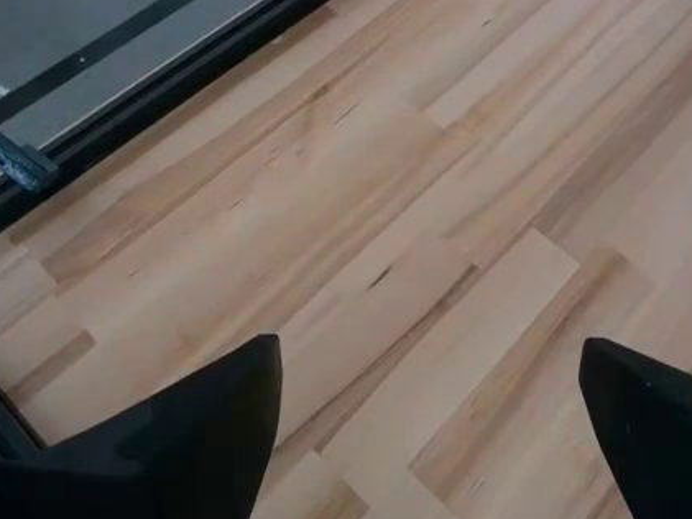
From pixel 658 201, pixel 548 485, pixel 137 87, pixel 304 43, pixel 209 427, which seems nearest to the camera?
pixel 209 427

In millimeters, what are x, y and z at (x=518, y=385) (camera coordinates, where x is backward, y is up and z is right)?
(-320, -78, 107)

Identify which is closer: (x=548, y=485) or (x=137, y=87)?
(x=548, y=485)

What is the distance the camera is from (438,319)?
340mm

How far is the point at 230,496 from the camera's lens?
8.1 centimetres

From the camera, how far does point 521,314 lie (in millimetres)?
339

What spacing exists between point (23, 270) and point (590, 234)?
0.383 m

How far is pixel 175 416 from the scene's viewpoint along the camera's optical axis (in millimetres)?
71

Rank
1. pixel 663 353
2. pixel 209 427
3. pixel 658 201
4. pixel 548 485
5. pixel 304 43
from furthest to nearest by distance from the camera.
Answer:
pixel 304 43
pixel 658 201
pixel 663 353
pixel 548 485
pixel 209 427

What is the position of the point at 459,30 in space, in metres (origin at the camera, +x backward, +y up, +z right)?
(-0.440, 0.191, 0.095)

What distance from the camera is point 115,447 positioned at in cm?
6.3

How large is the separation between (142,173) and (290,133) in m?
0.108

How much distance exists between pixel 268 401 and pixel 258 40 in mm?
396

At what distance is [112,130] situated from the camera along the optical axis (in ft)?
1.295

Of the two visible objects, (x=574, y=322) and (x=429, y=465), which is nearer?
(x=429, y=465)

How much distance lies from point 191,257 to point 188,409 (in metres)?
0.304

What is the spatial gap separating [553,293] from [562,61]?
20.5cm

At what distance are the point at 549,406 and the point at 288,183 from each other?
0.757 feet

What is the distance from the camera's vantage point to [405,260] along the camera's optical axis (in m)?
0.358

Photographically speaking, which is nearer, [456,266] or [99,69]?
[456,266]

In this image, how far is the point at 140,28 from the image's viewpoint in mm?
440

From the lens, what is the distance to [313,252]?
0.363 metres

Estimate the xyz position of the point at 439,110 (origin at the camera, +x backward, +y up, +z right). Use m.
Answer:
(-0.407, 0.114, 0.073)
